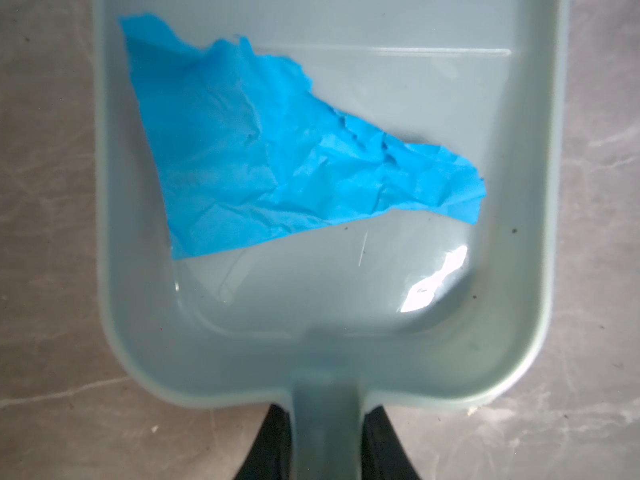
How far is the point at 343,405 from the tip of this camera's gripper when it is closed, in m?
0.022

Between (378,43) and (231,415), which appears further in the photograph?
(231,415)

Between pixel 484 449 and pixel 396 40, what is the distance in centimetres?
14.4

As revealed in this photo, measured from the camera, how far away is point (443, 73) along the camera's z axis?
0.275 feet

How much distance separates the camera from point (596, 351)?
98mm

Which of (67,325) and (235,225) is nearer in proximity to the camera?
(235,225)

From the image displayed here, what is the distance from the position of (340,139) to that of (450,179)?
36 millimetres

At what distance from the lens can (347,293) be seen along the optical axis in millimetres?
95

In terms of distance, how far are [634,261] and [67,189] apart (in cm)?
19.9

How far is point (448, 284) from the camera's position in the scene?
0.308 feet

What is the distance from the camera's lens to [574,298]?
95 millimetres

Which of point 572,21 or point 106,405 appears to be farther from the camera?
point 106,405

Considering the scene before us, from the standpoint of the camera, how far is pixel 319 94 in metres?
0.086

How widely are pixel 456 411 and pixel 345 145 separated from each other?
0.335 ft

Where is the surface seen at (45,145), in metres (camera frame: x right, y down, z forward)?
(-0.092, -0.030, 0.092)

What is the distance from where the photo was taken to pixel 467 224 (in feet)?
0.297

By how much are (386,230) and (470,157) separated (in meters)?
0.036

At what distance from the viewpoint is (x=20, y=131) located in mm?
91

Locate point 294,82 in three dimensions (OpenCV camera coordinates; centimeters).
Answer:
(-0.8, -4.4, 8.0)

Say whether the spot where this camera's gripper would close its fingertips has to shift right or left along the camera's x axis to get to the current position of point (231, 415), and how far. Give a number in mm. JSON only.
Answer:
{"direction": "left", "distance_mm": 36}

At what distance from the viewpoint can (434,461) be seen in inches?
4.23

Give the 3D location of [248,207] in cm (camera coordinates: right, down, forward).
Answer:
(-2.1, -0.9, 8.1)

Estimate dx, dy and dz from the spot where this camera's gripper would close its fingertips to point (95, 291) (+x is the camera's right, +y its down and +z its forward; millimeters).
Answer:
(-82, -32, 5)

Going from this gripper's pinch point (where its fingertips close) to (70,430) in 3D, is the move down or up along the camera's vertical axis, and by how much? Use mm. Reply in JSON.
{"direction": "down", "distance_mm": 21}
